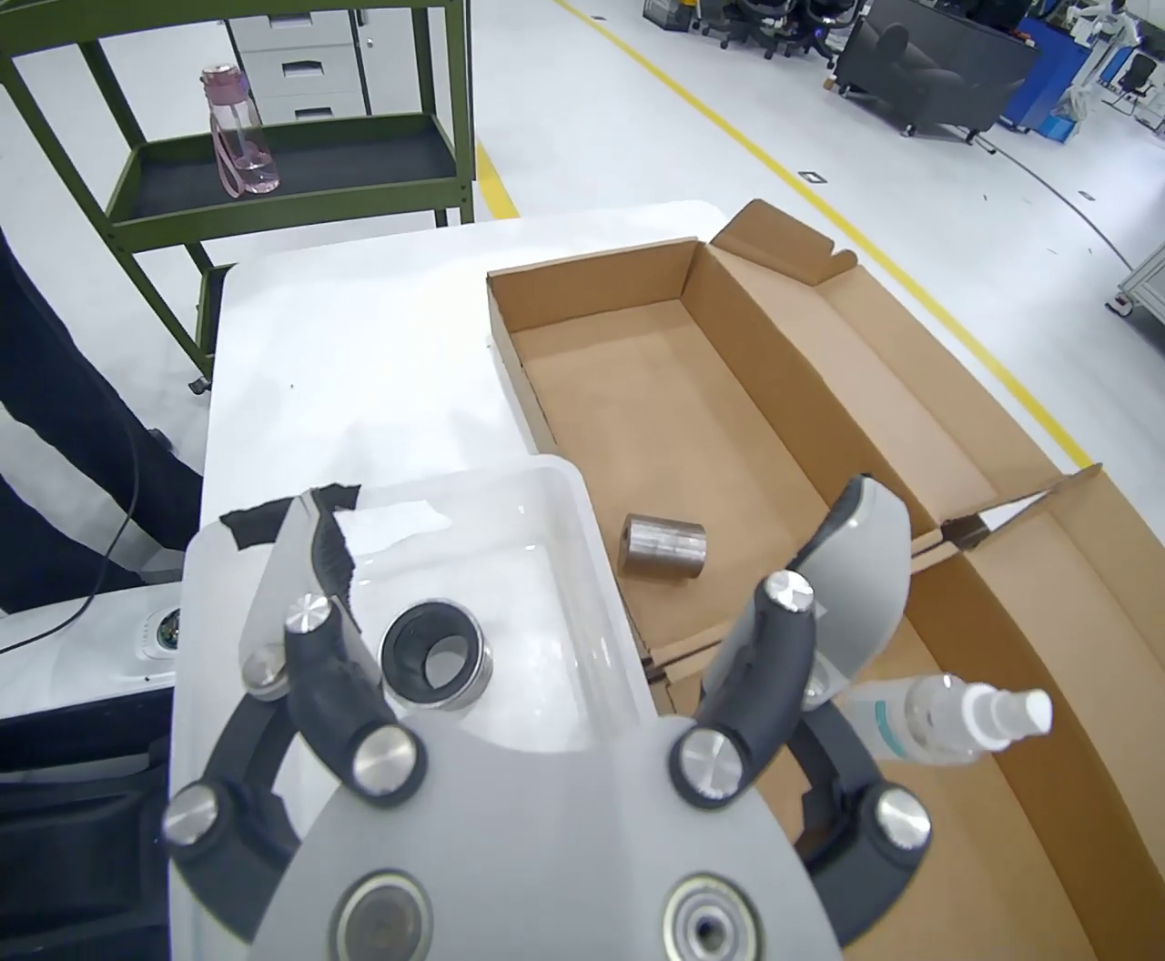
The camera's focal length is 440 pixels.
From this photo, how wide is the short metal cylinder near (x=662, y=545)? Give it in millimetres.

~40 millimetres

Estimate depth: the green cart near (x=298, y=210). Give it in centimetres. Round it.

~77 centimetres

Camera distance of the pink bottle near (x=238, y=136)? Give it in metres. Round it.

~0.77 metres

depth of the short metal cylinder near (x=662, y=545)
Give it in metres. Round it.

~0.28 metres

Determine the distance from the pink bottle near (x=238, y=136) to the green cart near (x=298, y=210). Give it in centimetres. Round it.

~20 centimetres

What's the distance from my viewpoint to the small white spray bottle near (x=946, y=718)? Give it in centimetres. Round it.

~17 centimetres

